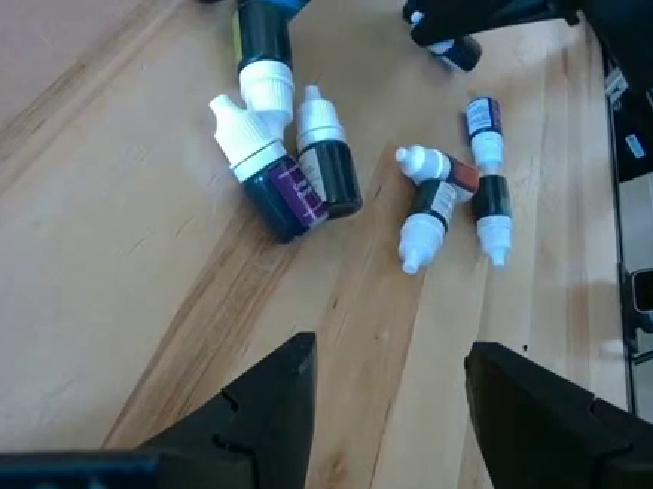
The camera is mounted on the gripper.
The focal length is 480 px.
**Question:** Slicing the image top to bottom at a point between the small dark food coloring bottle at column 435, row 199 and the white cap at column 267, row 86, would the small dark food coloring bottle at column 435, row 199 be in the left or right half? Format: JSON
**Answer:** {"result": "right"}

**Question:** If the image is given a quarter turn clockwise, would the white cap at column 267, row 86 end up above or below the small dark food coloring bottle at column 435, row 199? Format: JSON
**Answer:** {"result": "above"}

